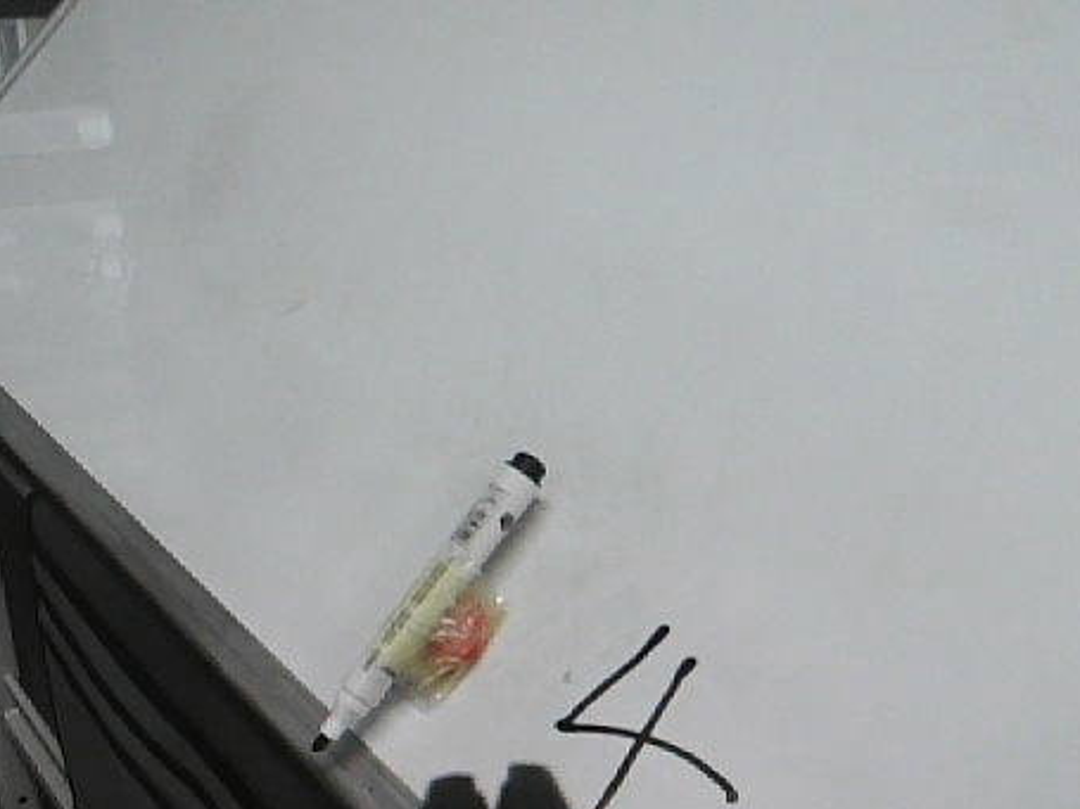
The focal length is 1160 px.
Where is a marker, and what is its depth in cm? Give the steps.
Pixel: (513, 492)
Edges: (318, 750), (536, 460)
Apparent span = √((536 − 318)² + (750 − 460)²) = 363 px
Real span ≈ 12.9 cm
Depth = focal length × real span / apparent span = 1160 × 12.9 / 363 = 41.2 cm
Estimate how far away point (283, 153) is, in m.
0.63
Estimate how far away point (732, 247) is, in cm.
43.6
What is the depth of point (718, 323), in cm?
42.4
